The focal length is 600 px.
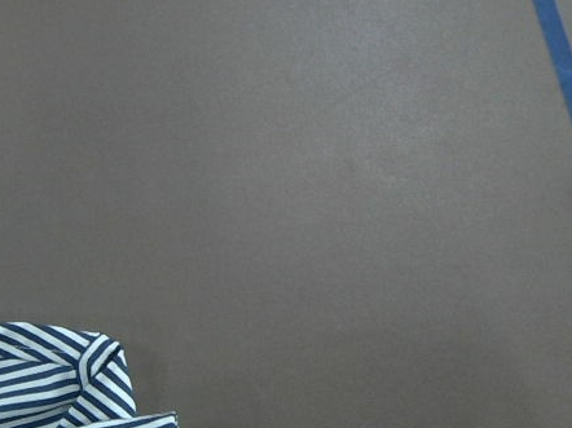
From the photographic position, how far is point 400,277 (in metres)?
0.268

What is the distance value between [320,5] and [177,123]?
0.312ft

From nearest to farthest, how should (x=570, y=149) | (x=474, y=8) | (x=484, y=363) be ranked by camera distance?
(x=484, y=363)
(x=570, y=149)
(x=474, y=8)

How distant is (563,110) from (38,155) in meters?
0.255

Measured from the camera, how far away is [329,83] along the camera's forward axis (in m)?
0.299

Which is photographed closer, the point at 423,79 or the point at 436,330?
the point at 436,330

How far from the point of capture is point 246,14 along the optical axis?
0.315 metres

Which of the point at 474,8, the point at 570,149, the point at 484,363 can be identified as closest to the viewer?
the point at 484,363

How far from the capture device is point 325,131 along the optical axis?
292 millimetres

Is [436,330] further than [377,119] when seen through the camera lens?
No

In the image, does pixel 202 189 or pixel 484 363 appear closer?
pixel 484 363

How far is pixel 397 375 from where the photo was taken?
0.256m

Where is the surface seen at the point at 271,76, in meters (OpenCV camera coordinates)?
(-0.008, -0.069, 0.303)

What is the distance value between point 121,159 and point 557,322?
213mm

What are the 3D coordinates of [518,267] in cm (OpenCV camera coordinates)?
(10.1, 2.3, 26.6)

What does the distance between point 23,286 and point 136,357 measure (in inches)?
2.64

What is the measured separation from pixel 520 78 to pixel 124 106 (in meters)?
0.194

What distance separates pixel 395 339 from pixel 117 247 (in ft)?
0.445

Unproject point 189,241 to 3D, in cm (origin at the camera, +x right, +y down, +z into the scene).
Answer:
(-4.6, 1.3, 28.1)

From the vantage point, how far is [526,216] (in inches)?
10.72

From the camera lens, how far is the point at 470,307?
26.2 centimetres

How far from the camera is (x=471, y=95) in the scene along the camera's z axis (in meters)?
0.292

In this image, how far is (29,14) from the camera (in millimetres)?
325
